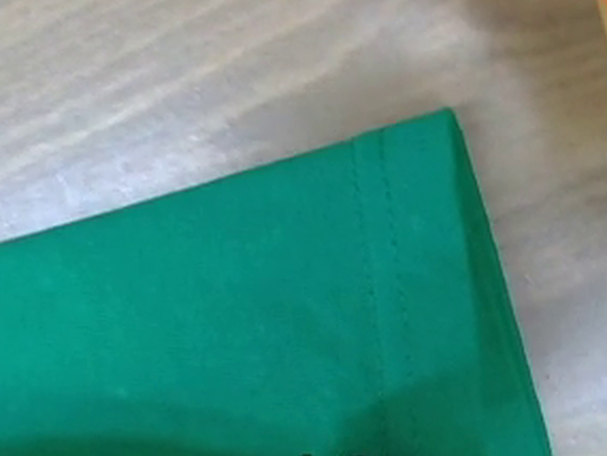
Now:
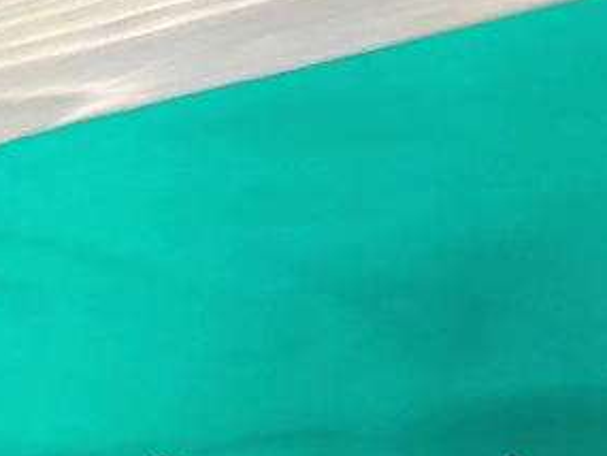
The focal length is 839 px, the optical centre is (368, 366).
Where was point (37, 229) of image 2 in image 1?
out of view
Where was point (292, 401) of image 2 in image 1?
out of view
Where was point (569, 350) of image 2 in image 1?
out of view
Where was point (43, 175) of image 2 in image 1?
out of view
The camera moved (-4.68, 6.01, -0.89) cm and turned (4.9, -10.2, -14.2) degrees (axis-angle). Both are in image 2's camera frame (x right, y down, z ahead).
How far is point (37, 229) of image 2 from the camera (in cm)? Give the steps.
Match in image 1: out of view, so can't triangulate
Depth by eye ≈ 24.4 cm
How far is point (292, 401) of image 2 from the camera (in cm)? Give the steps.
Match in image 1: out of view, so can't triangulate
Depth by eye ≈ 22.8 cm
